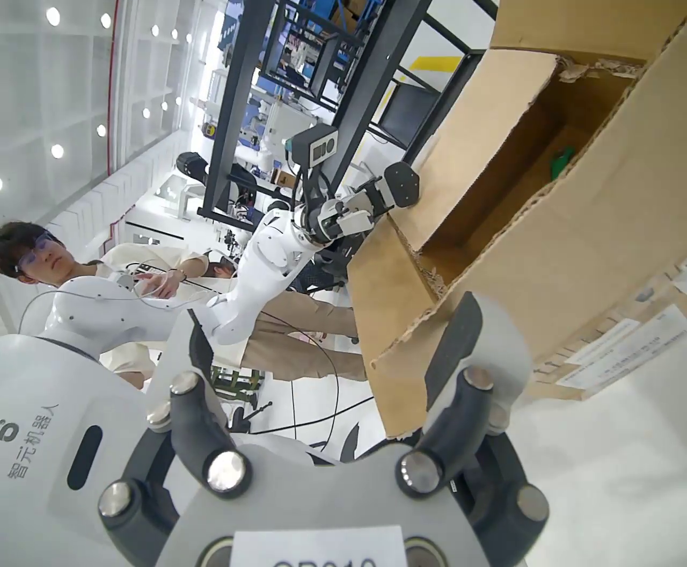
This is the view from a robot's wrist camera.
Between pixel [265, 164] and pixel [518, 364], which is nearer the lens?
pixel [518, 364]

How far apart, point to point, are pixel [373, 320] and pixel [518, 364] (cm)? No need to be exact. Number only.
27

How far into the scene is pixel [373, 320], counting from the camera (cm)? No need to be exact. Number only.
34

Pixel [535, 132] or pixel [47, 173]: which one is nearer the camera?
pixel [535, 132]

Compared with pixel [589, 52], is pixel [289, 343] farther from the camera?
yes

